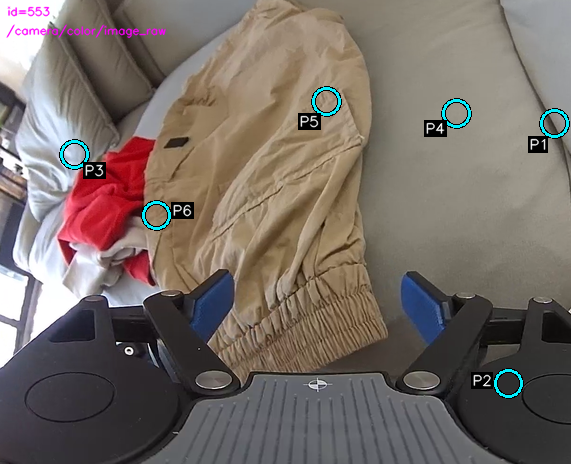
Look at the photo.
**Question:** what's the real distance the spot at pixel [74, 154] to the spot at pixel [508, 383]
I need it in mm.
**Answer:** about 1191 mm

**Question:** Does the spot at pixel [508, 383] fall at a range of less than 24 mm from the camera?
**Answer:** no

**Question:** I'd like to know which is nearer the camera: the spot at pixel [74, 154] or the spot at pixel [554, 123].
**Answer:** the spot at pixel [554, 123]

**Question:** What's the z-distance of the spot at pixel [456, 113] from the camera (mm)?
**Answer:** about 221 mm

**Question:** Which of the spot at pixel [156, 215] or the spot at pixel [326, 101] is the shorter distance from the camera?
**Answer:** the spot at pixel [326, 101]

